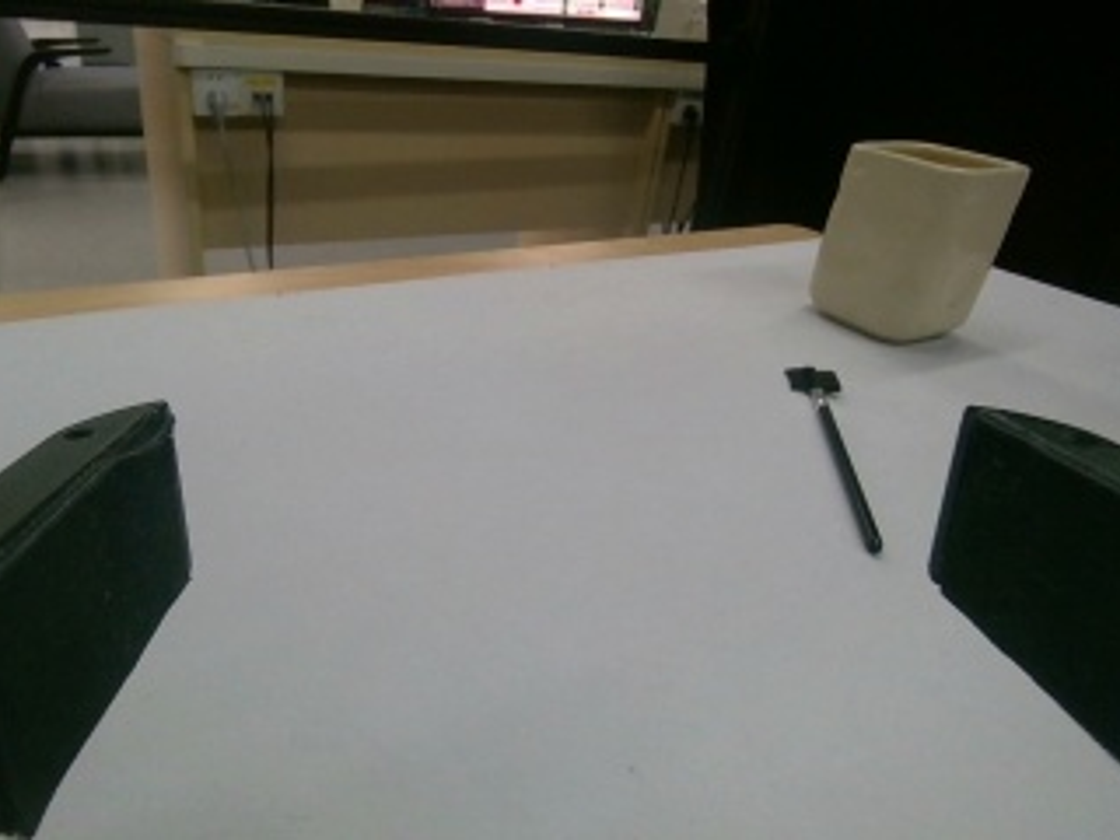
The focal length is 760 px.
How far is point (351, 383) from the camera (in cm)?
36.7
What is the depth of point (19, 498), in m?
0.07
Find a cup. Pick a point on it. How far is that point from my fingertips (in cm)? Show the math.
Where the fingertips would meet: at (544, 470), depth ≈ 11.4 cm
Cup: at (929, 197), depth ≈ 43.2 cm
Forward = object depth - fingertip depth = 43.2 - 11.4 = 31.8 cm
Right of the fingertips ≈ 24.8 cm
Down from the fingertips ≈ -13.5 cm
Distance = √(forward² + right² + down²) = √(31.8² + 24.8² + (-13.5)²) = 42.5 cm
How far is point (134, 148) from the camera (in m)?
3.70
